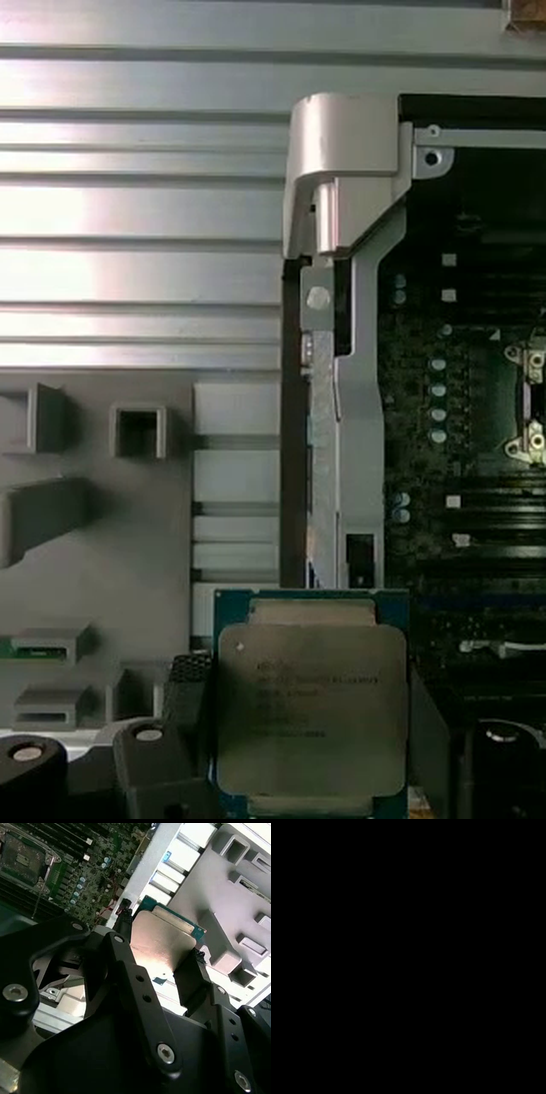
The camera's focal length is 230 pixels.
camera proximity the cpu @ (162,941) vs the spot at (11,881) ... the cpu @ (162,941)
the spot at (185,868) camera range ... 0.358 m
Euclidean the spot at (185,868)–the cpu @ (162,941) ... 0.260 m
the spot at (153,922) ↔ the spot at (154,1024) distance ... 0.079 m
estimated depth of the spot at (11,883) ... 0.367 m
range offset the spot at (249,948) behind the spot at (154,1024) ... 0.338 m
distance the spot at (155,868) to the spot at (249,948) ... 0.286 m
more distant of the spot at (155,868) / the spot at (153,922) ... the spot at (155,868)
